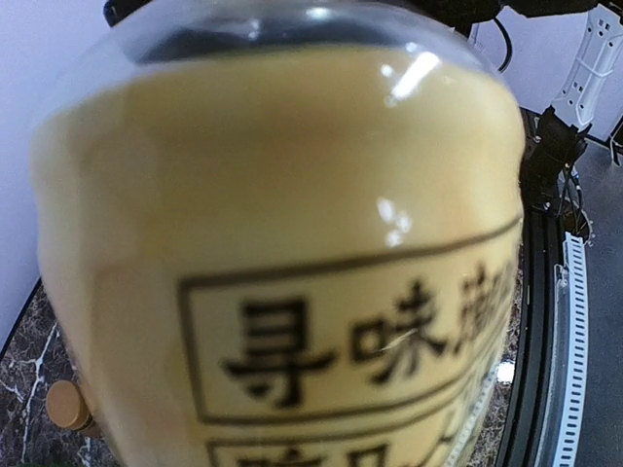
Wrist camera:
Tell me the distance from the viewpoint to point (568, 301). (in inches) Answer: Estimated at 14.8 in.
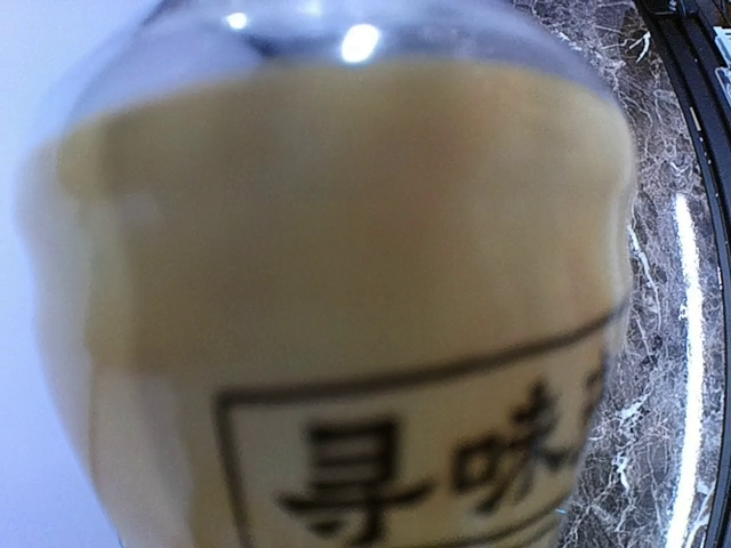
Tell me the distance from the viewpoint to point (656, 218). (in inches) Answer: Estimated at 10.5 in.
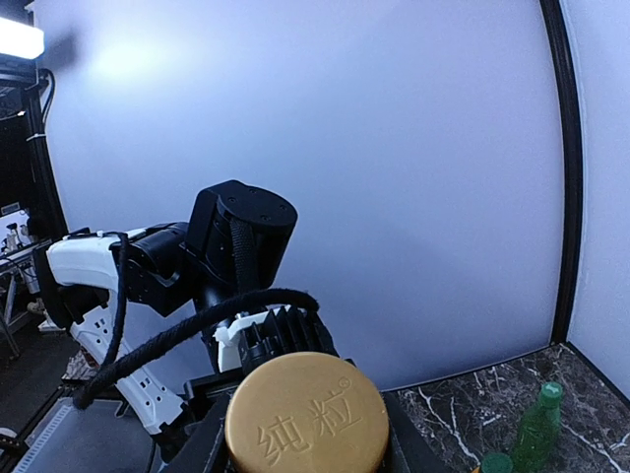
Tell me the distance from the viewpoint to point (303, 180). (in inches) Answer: Estimated at 20.9 in.
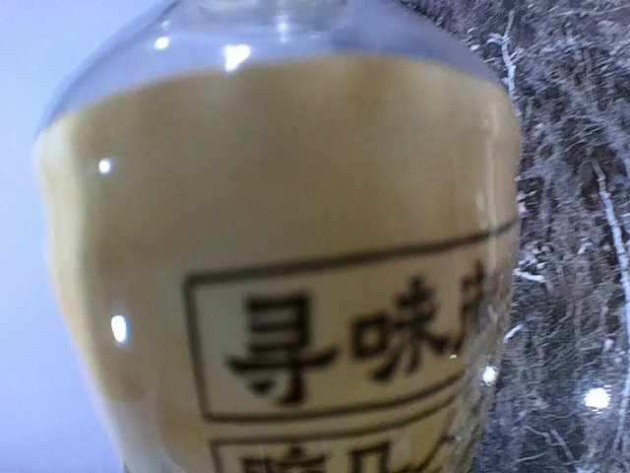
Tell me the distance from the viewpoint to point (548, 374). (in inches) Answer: Estimated at 10.4 in.
